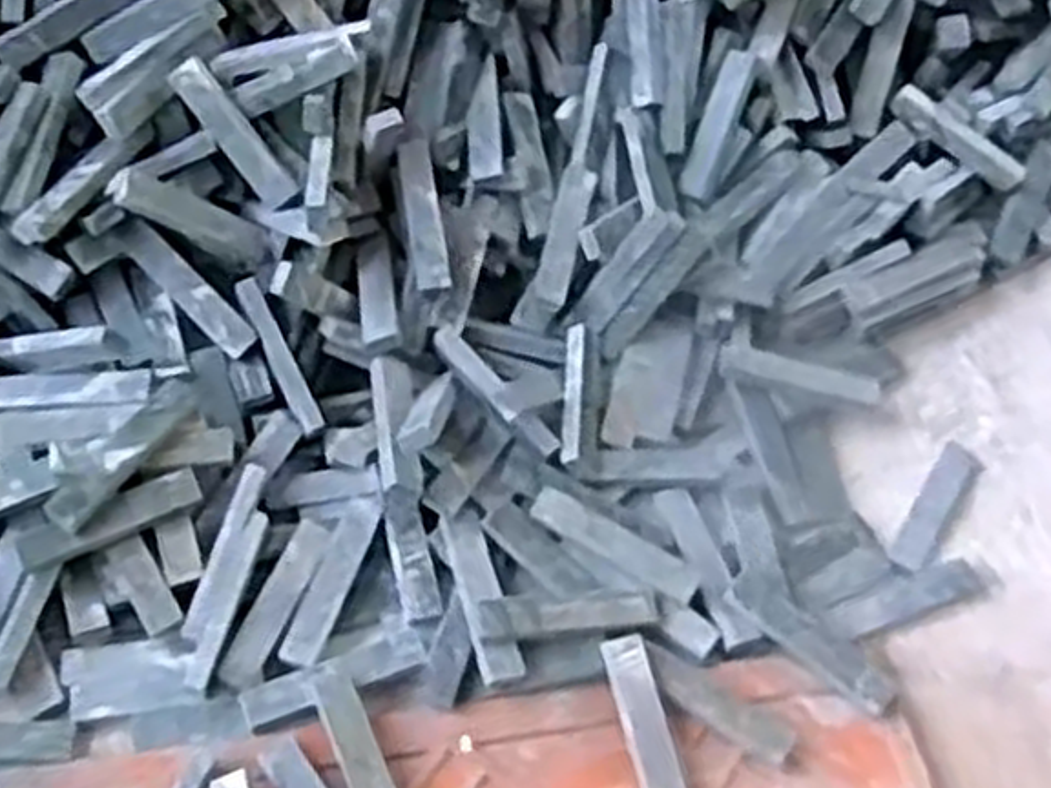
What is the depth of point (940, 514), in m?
0.505
